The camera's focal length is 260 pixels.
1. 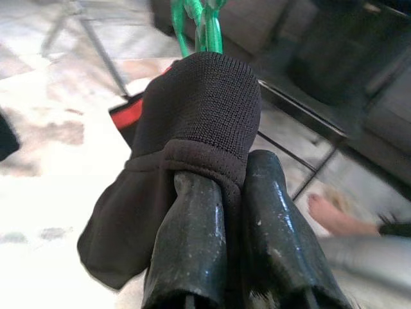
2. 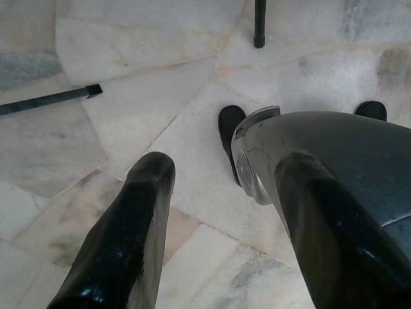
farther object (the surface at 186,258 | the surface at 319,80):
The surface at 186,258
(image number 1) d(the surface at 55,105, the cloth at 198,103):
1062 millimeters
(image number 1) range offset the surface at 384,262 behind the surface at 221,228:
243 millimeters
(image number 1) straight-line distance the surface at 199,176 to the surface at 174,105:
39 millimeters
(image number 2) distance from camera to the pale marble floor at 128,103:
580 millimeters
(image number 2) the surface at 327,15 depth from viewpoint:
544 millimeters
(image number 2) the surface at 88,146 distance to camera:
603 millimeters
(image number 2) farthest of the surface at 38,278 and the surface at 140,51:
The surface at 38,278
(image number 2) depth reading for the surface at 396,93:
571 millimeters
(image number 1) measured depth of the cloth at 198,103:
85 millimeters
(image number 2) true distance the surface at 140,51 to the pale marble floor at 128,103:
115 millimeters
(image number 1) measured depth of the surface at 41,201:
769 millimeters
